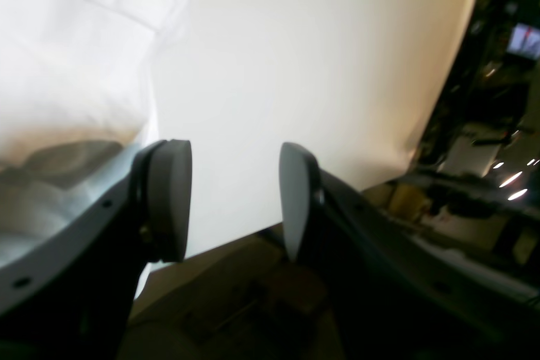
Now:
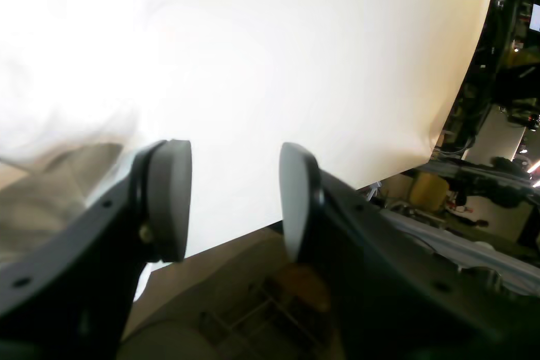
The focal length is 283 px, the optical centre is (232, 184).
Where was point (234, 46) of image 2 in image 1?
[232, 65]
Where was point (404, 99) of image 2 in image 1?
[384, 114]
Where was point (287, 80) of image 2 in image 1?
[278, 95]
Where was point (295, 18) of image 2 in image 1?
[288, 40]
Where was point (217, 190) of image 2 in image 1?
[211, 194]
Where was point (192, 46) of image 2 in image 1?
[197, 65]
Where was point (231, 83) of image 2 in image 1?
[228, 97]
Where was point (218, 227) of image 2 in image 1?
[210, 229]
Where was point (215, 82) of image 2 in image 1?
[215, 97]
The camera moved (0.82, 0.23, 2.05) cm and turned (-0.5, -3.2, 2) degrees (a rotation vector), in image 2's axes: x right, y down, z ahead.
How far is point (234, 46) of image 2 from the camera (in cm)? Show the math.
In image 1: (232, 65)
Lens distortion: small
Without the rotation = (232, 65) rotated by (0.5, 3.2, -2) degrees = (244, 62)
Parallax in y = 62 - 46 = 16 px
Pixels from centre = 62 - 184 = -122 px
Depth = (focal length * move down - pixels from centre * move ahead) / parallax = (283 * 0.23 - (-122) * 2.05) / 16 = (65.09 - (-250.1)) / 16 = 315.19 / 16 = 19.7 cm
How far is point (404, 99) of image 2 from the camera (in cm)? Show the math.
In image 1: (384, 114)
Lens distortion: small
Without the rotation = (384, 114) rotated by (0.5, 3.2, -2) degrees = (403, 103)
Parallax in y = 103 - 99 = 4 px, too small to triangulate
Depth by eye ~ 55.4 cm
